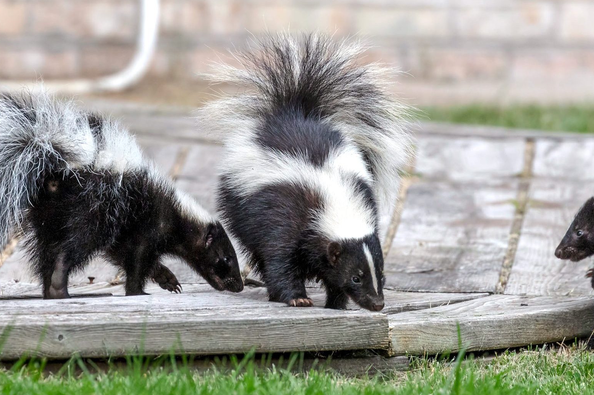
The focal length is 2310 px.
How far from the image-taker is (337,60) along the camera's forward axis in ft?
30.2

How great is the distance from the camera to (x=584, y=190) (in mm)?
12035

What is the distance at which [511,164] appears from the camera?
13.1 meters

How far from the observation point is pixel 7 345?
6.72m

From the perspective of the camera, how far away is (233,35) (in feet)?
63.8

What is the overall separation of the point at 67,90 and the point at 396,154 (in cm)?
913

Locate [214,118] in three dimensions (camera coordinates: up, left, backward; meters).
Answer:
(0.32, 0.33, -9.23)

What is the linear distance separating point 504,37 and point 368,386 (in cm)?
1315

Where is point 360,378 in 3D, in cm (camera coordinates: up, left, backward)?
(-58, -20, -743)

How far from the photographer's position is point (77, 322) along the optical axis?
6843 millimetres

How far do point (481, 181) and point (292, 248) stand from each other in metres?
4.37

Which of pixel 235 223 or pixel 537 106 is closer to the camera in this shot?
pixel 235 223

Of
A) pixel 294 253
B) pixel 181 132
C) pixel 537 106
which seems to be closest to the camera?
pixel 294 253

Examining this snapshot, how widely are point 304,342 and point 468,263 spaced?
2.62 meters

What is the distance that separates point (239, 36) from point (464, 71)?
2.02m

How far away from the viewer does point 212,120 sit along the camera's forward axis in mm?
9274

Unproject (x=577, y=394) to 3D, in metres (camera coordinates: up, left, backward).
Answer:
(-0.59, -0.84, -6.88)

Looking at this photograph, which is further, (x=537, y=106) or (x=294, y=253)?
(x=537, y=106)

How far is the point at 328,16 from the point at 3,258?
9.97 m

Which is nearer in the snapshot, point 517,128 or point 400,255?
point 400,255

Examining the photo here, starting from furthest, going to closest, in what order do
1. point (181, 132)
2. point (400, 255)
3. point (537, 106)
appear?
point (537, 106), point (181, 132), point (400, 255)

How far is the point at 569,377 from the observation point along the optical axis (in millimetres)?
7501

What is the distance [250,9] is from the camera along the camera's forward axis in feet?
63.5
